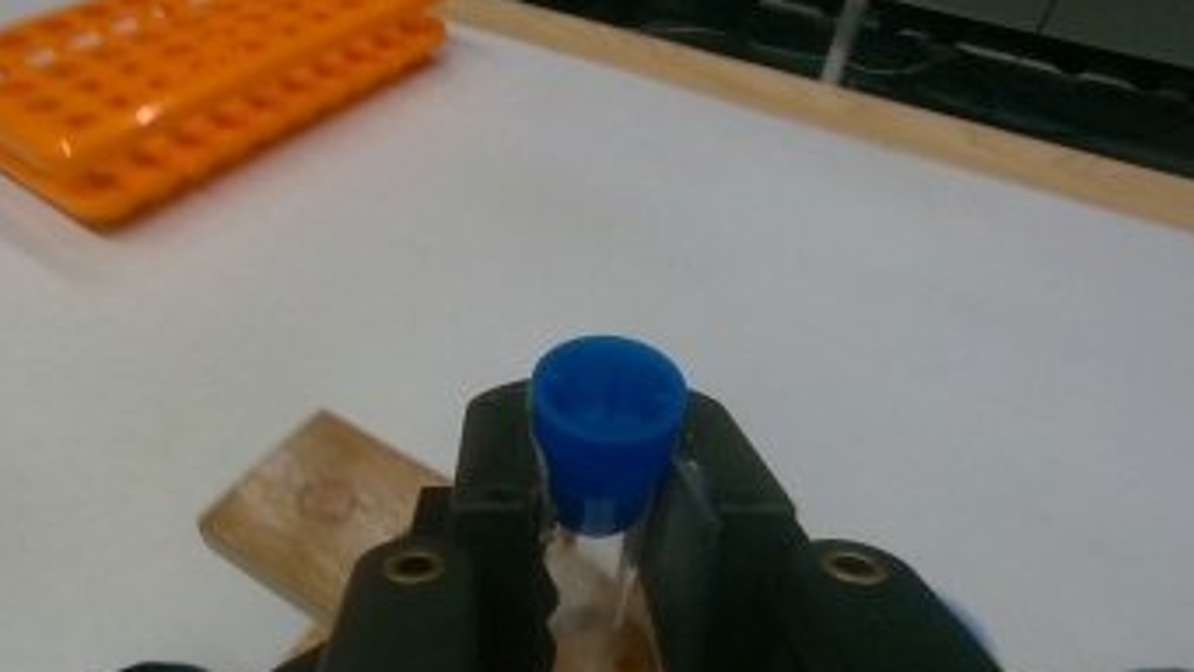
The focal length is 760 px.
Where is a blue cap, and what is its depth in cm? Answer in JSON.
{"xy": [607, 411], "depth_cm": 8.8}
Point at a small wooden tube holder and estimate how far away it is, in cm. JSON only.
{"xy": [334, 523], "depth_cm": 14.2}
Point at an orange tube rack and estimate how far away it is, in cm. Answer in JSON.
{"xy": [176, 85], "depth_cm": 33.6}
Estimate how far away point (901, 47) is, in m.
1.82
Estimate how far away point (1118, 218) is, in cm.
35.9
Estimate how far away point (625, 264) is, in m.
0.33
